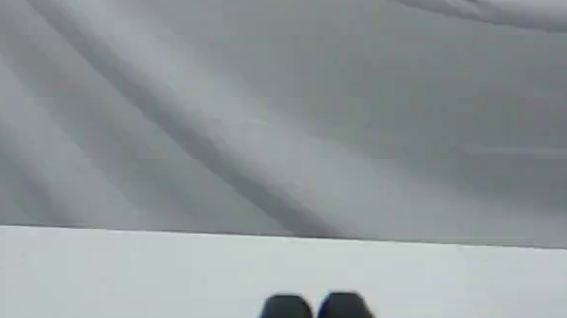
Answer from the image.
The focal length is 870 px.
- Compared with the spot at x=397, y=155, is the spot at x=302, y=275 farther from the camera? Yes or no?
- No
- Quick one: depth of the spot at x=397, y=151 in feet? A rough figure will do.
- 4 ft
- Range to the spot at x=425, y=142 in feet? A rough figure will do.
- 4 ft
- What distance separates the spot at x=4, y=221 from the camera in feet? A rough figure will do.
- 4 ft
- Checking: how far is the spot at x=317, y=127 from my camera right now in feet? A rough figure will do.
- 4 ft
